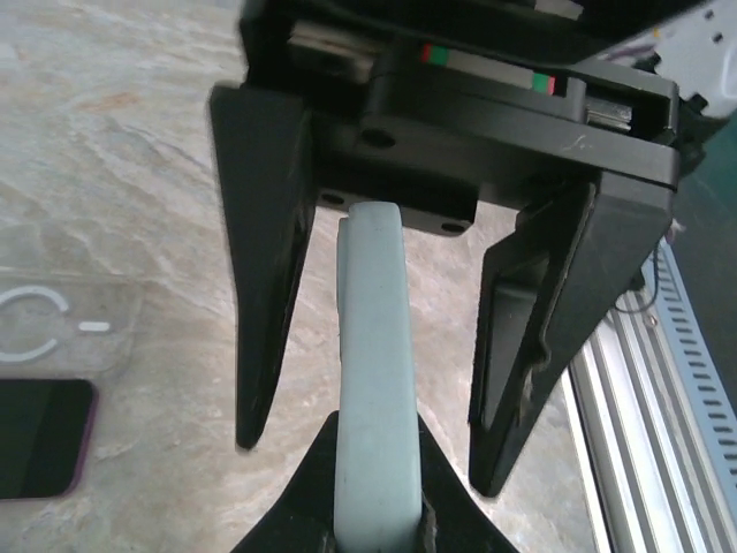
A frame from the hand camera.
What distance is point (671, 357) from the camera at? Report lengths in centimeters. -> 39.5
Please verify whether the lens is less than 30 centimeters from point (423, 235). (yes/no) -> no
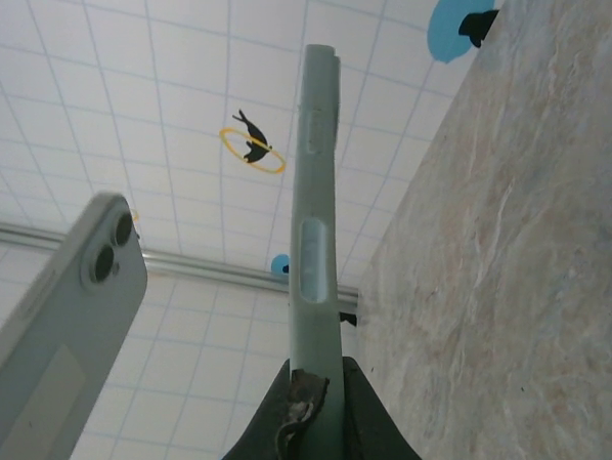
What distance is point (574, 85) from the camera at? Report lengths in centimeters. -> 25.4
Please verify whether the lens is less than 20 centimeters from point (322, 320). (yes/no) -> yes
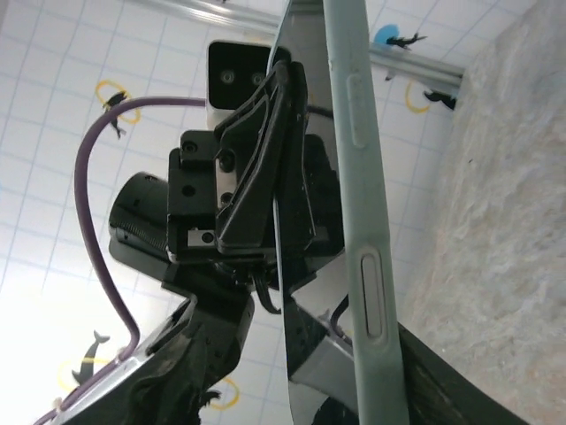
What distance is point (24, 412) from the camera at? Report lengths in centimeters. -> 70.5
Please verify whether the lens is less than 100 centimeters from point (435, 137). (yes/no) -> yes
